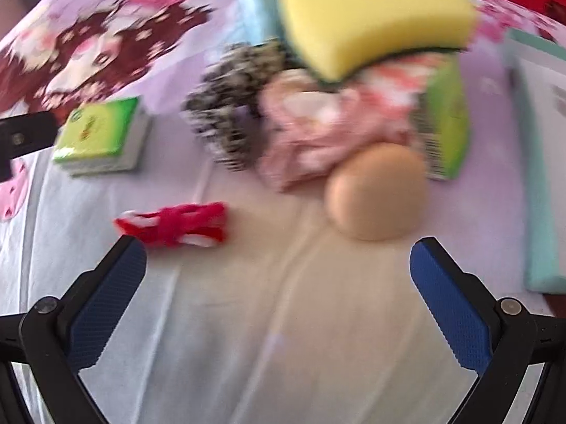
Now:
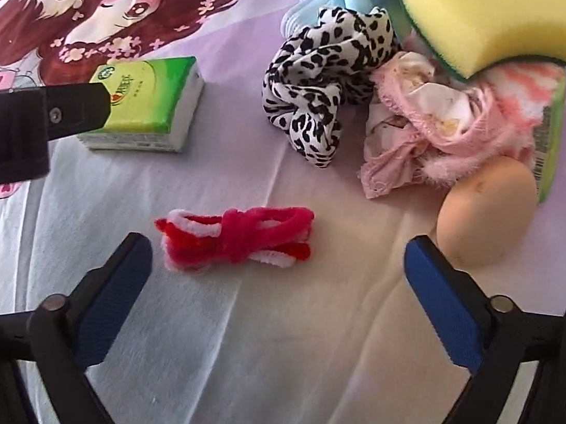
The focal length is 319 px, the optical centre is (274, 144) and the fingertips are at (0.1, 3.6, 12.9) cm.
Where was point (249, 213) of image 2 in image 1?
[178, 208]
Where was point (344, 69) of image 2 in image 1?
[235, 93]
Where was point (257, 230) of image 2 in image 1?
[182, 219]
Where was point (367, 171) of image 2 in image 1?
[263, 168]
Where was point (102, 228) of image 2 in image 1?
[80, 233]
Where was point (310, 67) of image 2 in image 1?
[211, 95]
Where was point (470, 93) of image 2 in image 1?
[344, 94]
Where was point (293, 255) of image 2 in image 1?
[213, 237]
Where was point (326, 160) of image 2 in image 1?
[238, 163]
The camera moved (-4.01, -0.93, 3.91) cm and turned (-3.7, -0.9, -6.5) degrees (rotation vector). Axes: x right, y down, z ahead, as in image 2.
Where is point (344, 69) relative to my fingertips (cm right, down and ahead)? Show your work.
Match in image 1: (235, 93)
Lens distortion: small
With the camera's turn undone = (235, 93) rotated by (3.7, 0.9, 6.5) degrees = (247, 68)
Shift in x = 247 - 344 = -97 px
Pixels from centre = 247 - 274 = -27 px
Depth = (focal length × move right - pixels from centre × move ahead) / shift = (319 × (-4.01) - (-27) × 3.91) / (-97) = (-1279.19 - (-105.57)) / (-97) = -1173.62 / (-97) = 12.1 cm
Right of the camera ≈ 2.8 cm
Down from the camera ≈ -3.0 cm
From the fingertips = (right, down, depth) - fingertips = (2.8, -3.0, 12.1) - (0.1, 3.6, 12.9) = (2.7, -6.6, -0.8) cm
Between the fingers? no
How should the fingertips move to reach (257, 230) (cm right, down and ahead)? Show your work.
Match in image 1: (182, 219)
Lens distortion: too large to triangulate
Depth ≈ 11.3 cm
Right of the camera = (x - centre x) × depth / focal length = (257 - 274) × 11.3 / 319 = -0.6 cm
Down from the camera = (y - centre y) × depth / focal length = (230 - 144) × 11.3 / 319 = 3.0 cm
From the fingertips = (right, down, depth) - fingertips = (-0.6, 3.0, 11.3) - (0.1, 3.6, 12.9) = (-0.7, -0.6, -1.6) cm
Between the fingers? yes
